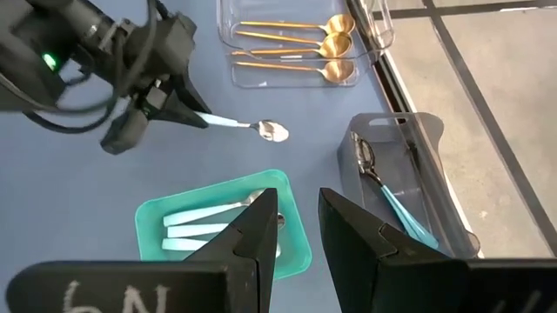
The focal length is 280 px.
From the end effector fingertips to the teal-handled spoon at (392,196) it is 342mm.
